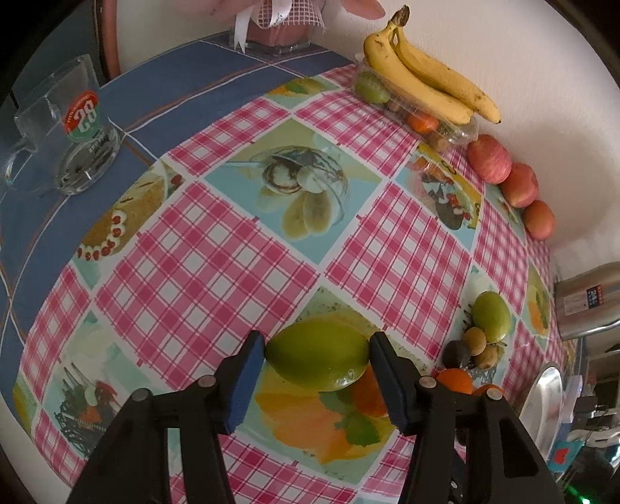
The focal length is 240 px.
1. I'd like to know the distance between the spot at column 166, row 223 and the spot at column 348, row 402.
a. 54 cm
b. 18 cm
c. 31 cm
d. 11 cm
b
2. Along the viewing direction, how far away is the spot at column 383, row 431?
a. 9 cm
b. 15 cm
b
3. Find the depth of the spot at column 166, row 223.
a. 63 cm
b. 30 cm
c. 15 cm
c
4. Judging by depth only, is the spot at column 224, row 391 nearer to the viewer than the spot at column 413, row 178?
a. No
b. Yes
b
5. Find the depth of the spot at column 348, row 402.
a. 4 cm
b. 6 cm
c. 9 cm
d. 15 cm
d
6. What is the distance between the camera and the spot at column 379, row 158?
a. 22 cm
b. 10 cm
a
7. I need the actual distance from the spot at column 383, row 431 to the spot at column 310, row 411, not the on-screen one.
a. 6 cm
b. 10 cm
a
